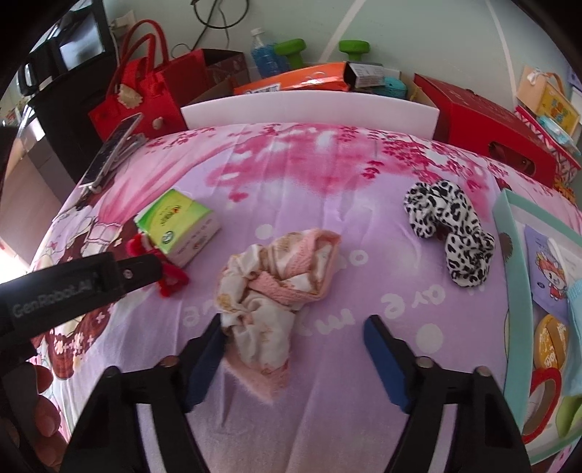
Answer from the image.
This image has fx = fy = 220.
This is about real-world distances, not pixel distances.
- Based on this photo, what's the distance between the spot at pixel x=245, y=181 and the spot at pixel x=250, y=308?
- Around 13.0 cm
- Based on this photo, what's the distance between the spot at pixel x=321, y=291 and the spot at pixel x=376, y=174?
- Around 13.4 cm
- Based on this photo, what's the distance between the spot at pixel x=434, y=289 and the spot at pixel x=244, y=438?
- Around 14.8 cm
